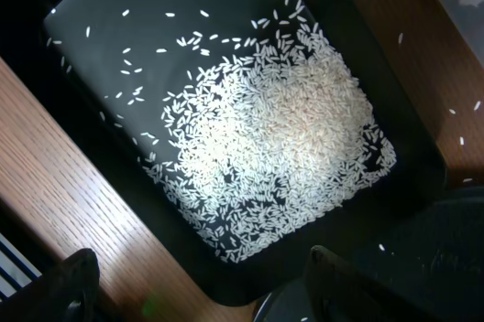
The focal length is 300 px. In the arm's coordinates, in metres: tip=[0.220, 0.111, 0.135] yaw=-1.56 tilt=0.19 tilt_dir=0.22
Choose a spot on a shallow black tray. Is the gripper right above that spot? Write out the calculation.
Shallow black tray: at (235, 284)
Where the gripper would land: (207, 152)
Offset right in the picture ≈ 0.026 m
Offset up in the picture ≈ -0.109 m
Picture right, in the arm's axes = (cos(yaw), sin(yaw)) = (cos(-1.56), sin(-1.56)) = (0.011, -1.000)
Picture up, in the arm's axes = (-sin(yaw), cos(yaw)) = (1.000, 0.011)
Move = offset right × picture right + offset up × picture up = 0.026 × (0.011, -1.000) + (-0.109) × (1.000, 0.011) = (-0.109, -0.027) m
New position = tip + move = (0.220, 0.111) + (-0.109, -0.027) = (0.111, 0.084) m
Length of the move = √((-0.109)² + (-0.027)²) = 0.112 m
Lined up (within 0.02 m)? 0.112 ≥ 0.02, so no
